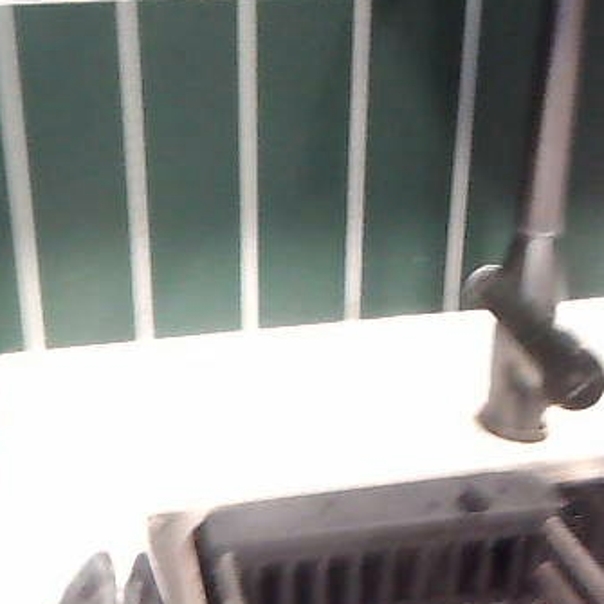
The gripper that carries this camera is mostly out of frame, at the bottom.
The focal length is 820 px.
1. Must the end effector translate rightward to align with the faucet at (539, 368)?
yep
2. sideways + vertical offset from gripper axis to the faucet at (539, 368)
right 8.1 inches; down 8.5 inches
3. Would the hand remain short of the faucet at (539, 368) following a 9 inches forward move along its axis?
yep
